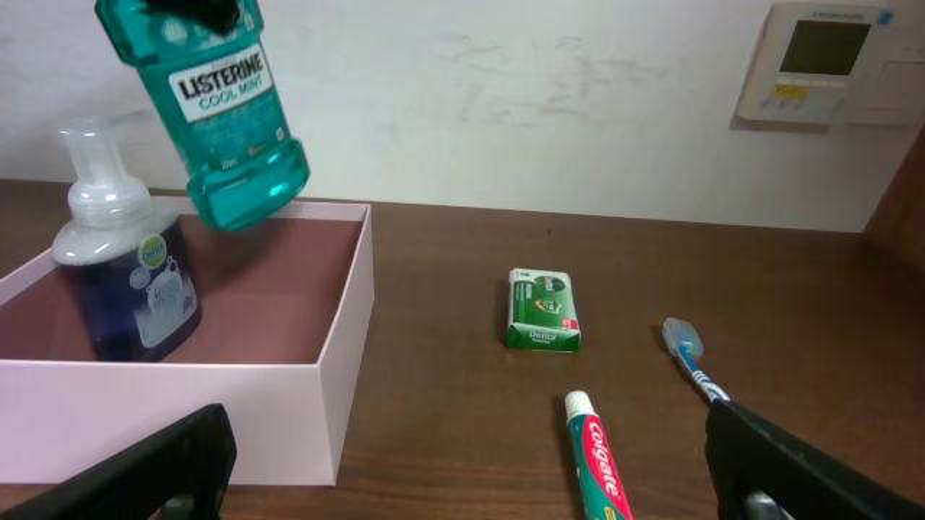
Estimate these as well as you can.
<question>is the toothpaste tube down or up from the green carton near column 541, row 317 in the photo? one word answer</question>
<answer>down</answer>
<question>Relative to the toothpaste tube, is the gripper on the right or the left in this photo?</question>
<answer>left</answer>
<question>Gripper needs to line up with the green carton near column 541, row 317. Right or left?</question>
<answer>right</answer>
